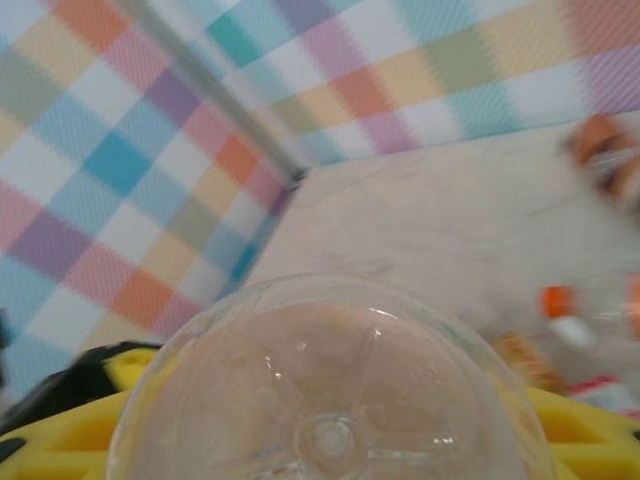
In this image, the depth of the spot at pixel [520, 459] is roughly 56 millimeters.
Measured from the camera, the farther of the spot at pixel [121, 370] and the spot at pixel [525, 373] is the spot at pixel [525, 373].
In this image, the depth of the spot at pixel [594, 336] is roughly 360 millimeters.
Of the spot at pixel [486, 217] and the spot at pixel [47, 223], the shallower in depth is the spot at pixel [486, 217].
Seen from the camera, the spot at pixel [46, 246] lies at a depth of 623 millimeters.
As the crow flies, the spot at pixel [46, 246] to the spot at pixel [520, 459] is 730 millimeters.
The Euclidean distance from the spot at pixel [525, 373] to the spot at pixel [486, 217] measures 241 millimeters.
